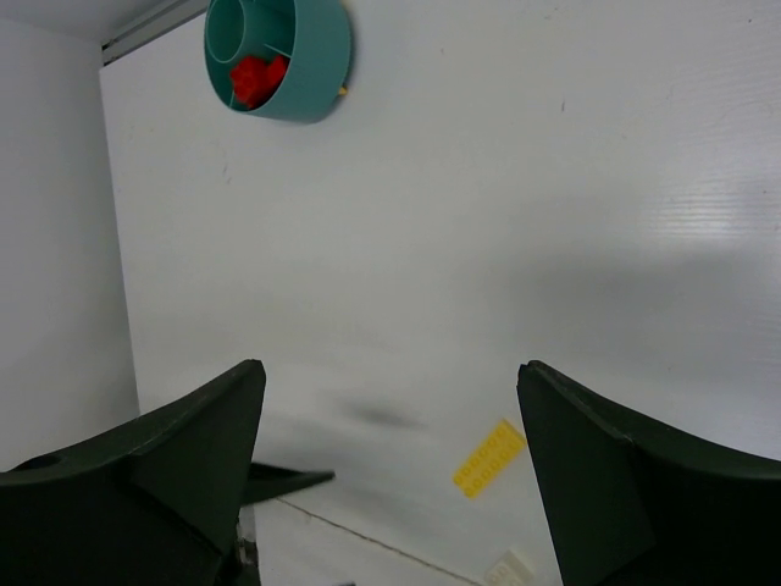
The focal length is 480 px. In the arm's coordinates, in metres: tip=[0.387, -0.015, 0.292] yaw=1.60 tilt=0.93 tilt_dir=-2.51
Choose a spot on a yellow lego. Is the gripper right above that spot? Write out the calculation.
Yellow lego: at (505, 442)
Where the gripper would land: (617, 284)
Error right in the picture ≈ -0.095 m
Error up in the picture ≈ -0.161 m
Picture right, in the arm's axes = (cos(yaw), sin(yaw)) = (cos(1.60), sin(1.60)) = (-0.029, 1.000)
Picture up, in the arm's axes = (-sin(yaw), cos(yaw)) = (-1.000, -0.029)
Move = error right * picture right + error up * picture up = -0.095 * (-0.029, 1.000) + (-0.161) * (-1.000, -0.029) = (0.164, -0.090) m
Target = tip + move = (0.387, -0.015) + (0.164, -0.090) = (0.551, -0.105) m
Length of the move = sqrt(0.164^2 + (-0.090)^2) = 0.187 m
Lined up (within 0.02 m)? 0.187 >= 0.02, so no
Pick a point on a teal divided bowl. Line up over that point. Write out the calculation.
Teal divided bowl: at (308, 31)
Where the gripper would land: (617, 284)
Error right in the picture ≈ -0.261 m
Error up in the picture ≈ 0.230 m
Picture right, in the arm's axes = (cos(yaw), sin(yaw)) = (cos(1.60), sin(1.60)) = (-0.029, 1.000)
Picture up, in the arm's axes = (-sin(yaw), cos(yaw)) = (-1.000, -0.029)
Move = error right * picture right + error up * picture up = -0.261 * (-0.029, 1.000) + 0.230 * (-1.000, -0.029) = (-0.222, -0.268) m
Target = tip + move = (0.387, -0.015) + (-0.222, -0.268) = (0.165, -0.283) m
Length of the move = sqrt((-0.222)^2 + (-0.268)^2) = 0.348 m
Already lined up (within 0.02 m)? 0.348 >= 0.02, so no
